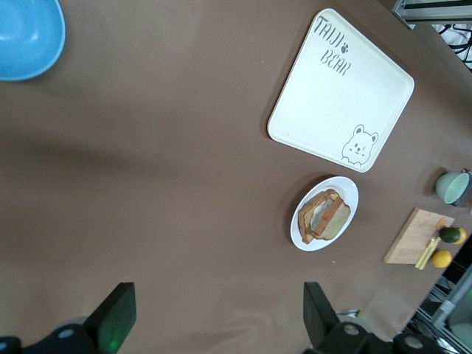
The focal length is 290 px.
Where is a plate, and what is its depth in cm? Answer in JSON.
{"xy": [341, 184], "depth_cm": 73.6}
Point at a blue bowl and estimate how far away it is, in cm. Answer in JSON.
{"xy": [32, 23], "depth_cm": 34.6}
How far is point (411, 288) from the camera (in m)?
1.346
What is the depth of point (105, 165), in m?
0.469
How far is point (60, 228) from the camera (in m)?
0.477
